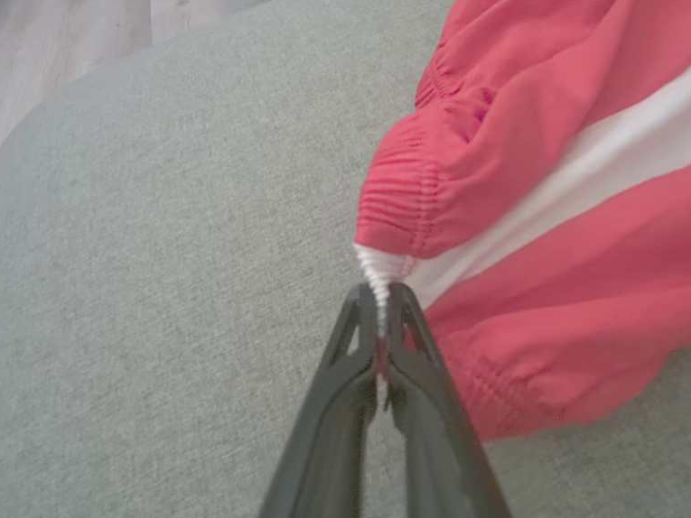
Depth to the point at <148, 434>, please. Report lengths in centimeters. ~16.1 cm
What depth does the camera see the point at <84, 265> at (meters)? ~0.216 m
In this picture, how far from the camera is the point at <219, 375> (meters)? ~0.164 m
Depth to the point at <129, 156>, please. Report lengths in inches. ~10.0 in
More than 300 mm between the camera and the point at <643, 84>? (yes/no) No
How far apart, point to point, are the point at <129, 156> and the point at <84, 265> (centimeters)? ~7.2 cm
